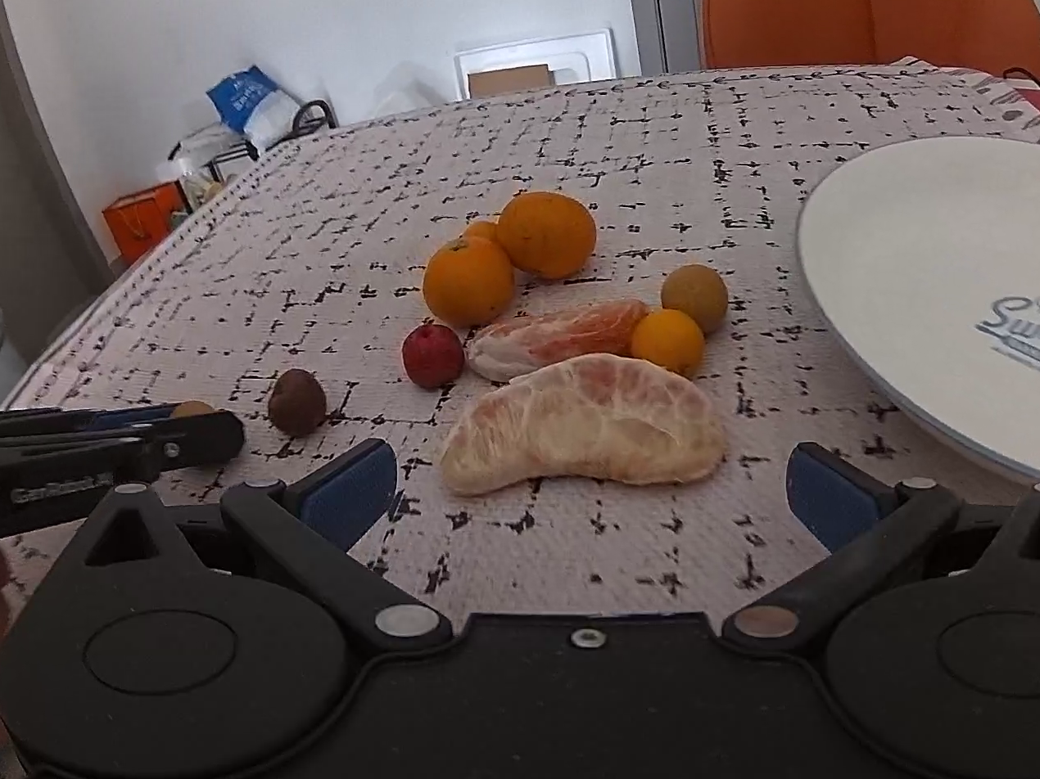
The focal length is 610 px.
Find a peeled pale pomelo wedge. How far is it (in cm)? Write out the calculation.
Pixel: (600, 414)
Opposite edges: (453, 429), (715, 413)
Size in the image = sqrt((715 - 453)^2 + (429 - 413)^2) = 262 px
Real size: about 8.2 cm
Distance = focal length * real size / size in the image = 610 * 8.2 / 262 = 19.1 cm
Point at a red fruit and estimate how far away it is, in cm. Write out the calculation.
Pixel: (431, 351)
Opposite edges: (420, 326), (444, 384)
Size in the image = sqrt((444 - 420)^2 + (384 - 326)^2) = 63 px
Real size: about 2.4 cm
Distance = focal length * real size / size in the image = 610 * 2.4 / 63 = 23.2 cm
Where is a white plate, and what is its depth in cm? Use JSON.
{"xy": [1028, 299], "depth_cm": 19.9}
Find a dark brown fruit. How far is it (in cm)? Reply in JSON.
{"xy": [295, 407], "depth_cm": 20.8}
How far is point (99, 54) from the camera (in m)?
1.700
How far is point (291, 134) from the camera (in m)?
1.708
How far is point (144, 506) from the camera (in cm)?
6.9
